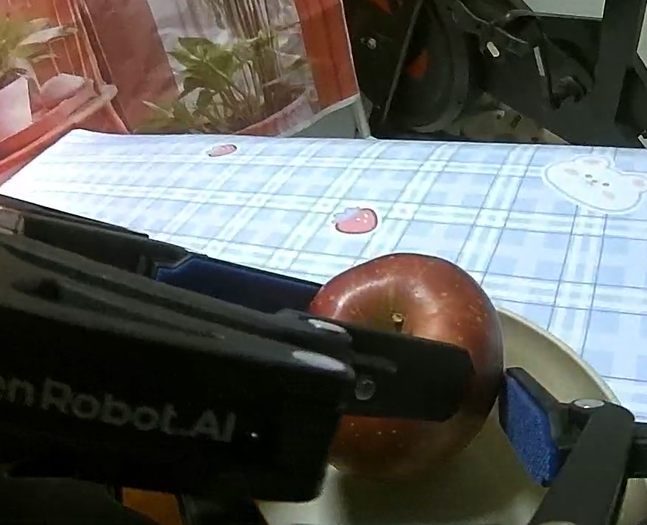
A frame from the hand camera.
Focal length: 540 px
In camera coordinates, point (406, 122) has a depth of 127.8 cm.
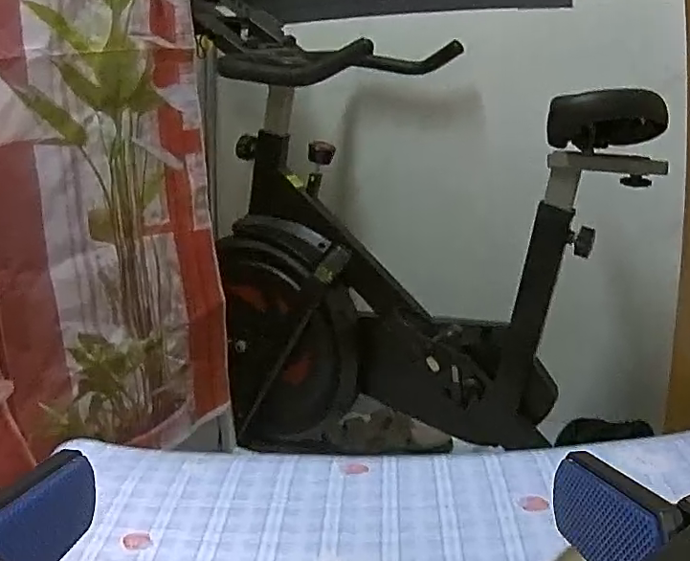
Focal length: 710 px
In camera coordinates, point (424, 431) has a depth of 158.5 cm.
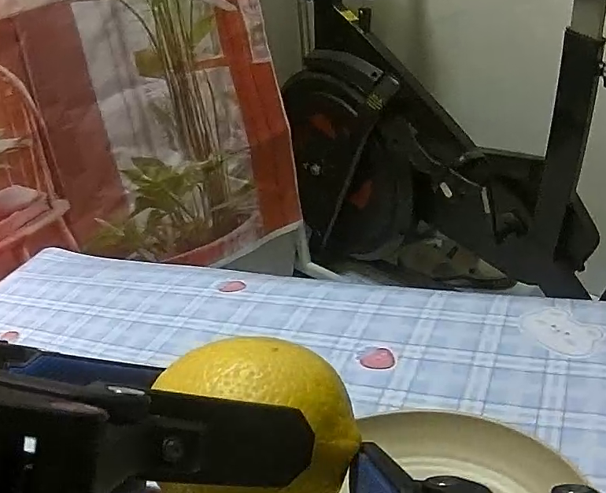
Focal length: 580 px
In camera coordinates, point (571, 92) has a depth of 82.4 cm.
